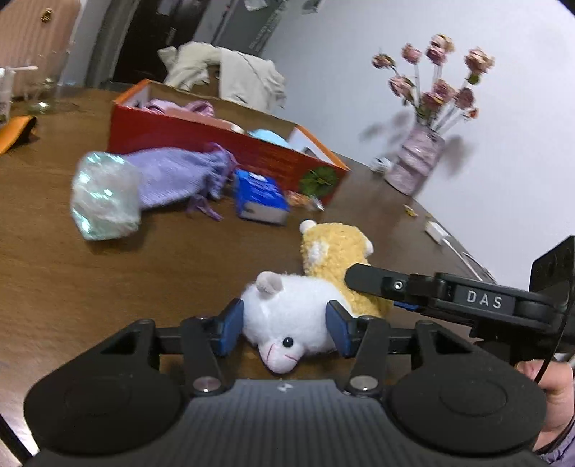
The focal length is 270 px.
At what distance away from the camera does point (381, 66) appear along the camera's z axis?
754 mm

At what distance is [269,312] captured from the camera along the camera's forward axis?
14.5cm

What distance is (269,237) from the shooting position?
28.4 centimetres

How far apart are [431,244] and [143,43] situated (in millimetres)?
4814

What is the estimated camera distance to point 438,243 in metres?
0.566

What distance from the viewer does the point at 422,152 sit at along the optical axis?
0.751 metres

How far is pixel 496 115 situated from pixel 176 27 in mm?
4600

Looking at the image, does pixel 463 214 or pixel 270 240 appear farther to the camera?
pixel 463 214

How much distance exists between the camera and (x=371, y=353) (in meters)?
0.075

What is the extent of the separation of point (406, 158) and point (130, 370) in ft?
2.954

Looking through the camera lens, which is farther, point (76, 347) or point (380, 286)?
point (380, 286)

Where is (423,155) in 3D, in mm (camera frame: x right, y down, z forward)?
(439, -270, 753)

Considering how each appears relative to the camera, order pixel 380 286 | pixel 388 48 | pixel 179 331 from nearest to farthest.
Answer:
pixel 179 331 → pixel 380 286 → pixel 388 48

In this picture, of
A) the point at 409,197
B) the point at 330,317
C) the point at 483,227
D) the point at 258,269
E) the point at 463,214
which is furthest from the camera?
the point at 409,197

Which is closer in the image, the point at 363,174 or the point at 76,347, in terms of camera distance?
the point at 76,347

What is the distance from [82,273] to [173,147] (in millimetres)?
183

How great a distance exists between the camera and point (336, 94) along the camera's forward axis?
1330 mm

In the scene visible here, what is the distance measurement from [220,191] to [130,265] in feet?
0.465

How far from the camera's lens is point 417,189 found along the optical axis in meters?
0.880

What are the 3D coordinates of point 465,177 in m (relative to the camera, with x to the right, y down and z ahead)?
(0.580, -0.203, 0.712)

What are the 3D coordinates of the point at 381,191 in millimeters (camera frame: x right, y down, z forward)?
(263, -134, 702)

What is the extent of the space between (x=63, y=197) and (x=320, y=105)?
1537mm

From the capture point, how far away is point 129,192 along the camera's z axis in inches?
6.72
